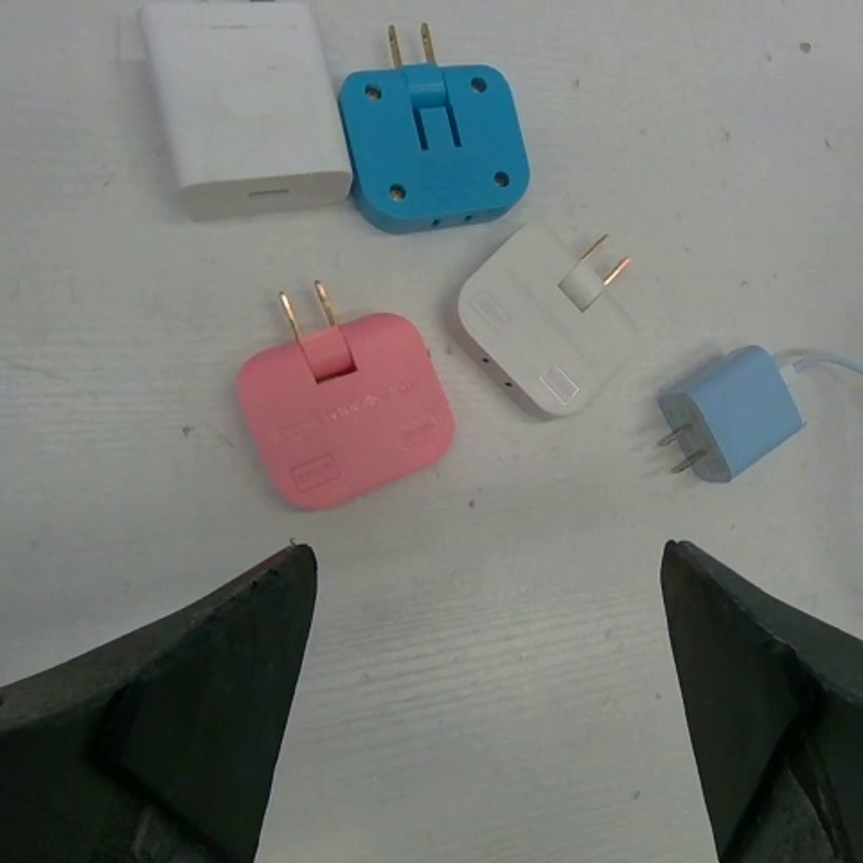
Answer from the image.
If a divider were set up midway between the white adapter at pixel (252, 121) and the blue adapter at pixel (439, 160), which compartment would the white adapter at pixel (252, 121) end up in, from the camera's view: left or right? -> left
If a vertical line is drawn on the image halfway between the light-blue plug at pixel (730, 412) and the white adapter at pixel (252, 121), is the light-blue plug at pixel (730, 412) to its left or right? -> right
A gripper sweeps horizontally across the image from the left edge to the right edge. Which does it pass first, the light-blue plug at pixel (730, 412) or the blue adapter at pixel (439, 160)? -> the blue adapter
